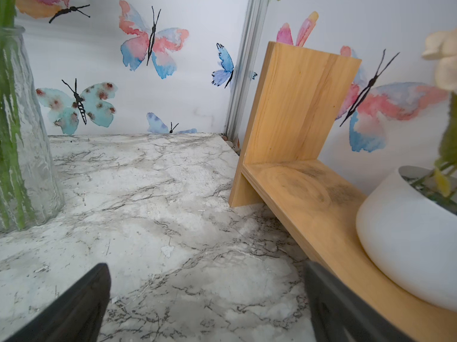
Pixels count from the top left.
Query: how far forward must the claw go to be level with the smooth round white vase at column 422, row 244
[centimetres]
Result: about 4.2 cm
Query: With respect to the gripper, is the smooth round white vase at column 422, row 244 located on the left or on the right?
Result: right
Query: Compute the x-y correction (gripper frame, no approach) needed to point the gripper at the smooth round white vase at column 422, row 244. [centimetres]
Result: 15.7 cm to the right, 2.6 cm down
